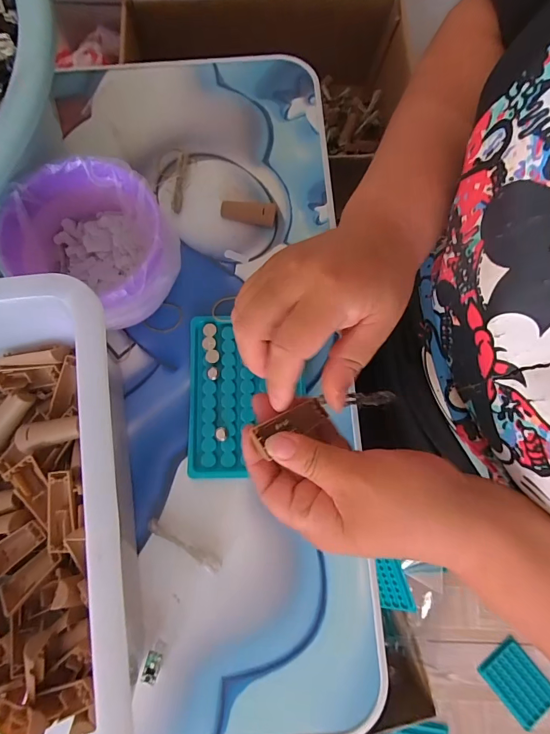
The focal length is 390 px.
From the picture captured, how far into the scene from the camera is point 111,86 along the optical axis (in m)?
0.38

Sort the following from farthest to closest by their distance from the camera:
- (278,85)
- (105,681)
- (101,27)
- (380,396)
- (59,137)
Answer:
1. (101,27)
2. (278,85)
3. (59,137)
4. (380,396)
5. (105,681)

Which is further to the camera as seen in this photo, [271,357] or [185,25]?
[185,25]

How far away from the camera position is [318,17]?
566 millimetres

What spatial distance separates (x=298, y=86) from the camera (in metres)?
0.39

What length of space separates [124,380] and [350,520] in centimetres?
21.3

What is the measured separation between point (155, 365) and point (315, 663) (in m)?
0.26

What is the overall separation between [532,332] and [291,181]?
257 mm

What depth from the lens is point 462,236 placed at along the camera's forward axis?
0.738ft

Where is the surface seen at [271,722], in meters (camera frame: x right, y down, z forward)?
(-0.004, 0.251, 0.280)

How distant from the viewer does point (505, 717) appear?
76.3 centimetres

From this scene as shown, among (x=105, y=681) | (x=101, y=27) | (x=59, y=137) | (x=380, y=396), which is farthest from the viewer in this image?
(x=101, y=27)

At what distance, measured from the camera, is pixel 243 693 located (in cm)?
28.2

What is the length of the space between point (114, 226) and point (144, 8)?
1.556 feet

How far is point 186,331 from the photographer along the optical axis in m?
0.33

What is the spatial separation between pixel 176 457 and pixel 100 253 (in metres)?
0.18

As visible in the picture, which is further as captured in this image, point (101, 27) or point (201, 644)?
point (101, 27)

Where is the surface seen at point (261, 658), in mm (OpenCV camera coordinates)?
(-11, 212, 288)

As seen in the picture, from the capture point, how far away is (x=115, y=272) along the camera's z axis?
1.029 ft

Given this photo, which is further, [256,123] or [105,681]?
[256,123]

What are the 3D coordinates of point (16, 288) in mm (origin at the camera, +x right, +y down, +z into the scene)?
(-151, -46, 216)

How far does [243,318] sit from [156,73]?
34.5cm

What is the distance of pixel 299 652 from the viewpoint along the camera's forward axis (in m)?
0.29
